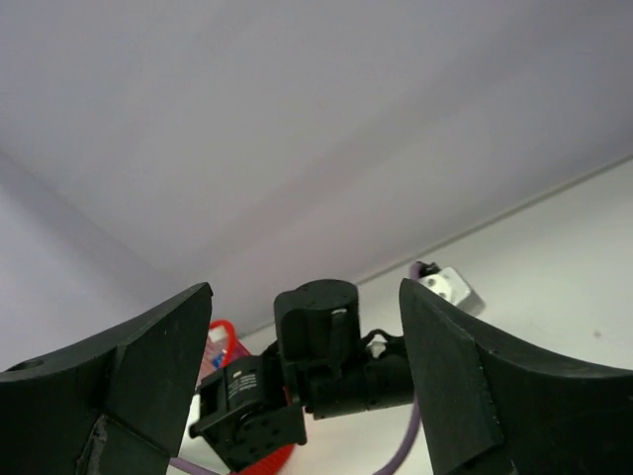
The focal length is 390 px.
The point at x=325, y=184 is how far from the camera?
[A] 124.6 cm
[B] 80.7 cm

[B]

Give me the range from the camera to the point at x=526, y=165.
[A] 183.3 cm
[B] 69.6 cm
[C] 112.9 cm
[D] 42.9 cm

[B]

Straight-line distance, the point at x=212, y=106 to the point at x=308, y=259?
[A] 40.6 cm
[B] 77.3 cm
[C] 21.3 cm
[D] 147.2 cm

[A]

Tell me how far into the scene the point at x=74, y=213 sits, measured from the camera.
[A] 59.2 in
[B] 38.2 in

[B]

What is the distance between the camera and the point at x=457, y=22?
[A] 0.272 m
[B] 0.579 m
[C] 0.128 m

[B]

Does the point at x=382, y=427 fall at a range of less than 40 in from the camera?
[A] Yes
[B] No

[A]

